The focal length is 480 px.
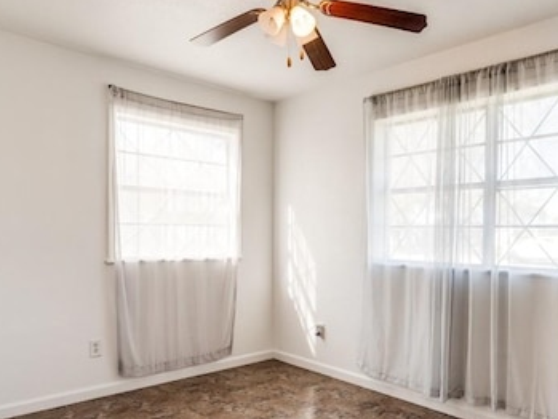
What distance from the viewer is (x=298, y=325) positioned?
4578mm

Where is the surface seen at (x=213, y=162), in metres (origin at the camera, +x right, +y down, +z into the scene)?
(-0.57, -0.40, 4.48)

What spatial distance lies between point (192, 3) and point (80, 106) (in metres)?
1.35

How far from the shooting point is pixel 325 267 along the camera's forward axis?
14.2 feet

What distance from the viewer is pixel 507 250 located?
9.68ft

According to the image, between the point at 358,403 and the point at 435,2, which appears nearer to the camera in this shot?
the point at 435,2

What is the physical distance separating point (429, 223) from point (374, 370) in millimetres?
1261

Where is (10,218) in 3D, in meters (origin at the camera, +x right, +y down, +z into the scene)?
(-1.78, 0.08, 3.44)

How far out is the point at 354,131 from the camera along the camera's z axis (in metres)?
4.13

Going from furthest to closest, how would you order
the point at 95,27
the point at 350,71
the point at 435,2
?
the point at 350,71 > the point at 95,27 > the point at 435,2

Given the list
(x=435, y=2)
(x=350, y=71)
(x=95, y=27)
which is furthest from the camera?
(x=350, y=71)

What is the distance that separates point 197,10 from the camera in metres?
3.03

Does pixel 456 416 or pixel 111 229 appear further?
pixel 111 229

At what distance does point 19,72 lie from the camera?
355cm

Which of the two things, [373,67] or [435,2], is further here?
[373,67]

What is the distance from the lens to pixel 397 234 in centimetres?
367

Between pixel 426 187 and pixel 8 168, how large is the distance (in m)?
2.87

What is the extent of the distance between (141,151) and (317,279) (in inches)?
72.5

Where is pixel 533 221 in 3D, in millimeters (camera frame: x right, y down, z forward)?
(1559, 75, 2848)

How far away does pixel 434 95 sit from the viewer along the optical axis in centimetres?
346

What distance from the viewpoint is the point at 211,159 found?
176 inches

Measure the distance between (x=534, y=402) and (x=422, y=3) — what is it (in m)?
2.45

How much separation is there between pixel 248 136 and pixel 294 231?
39.7 inches
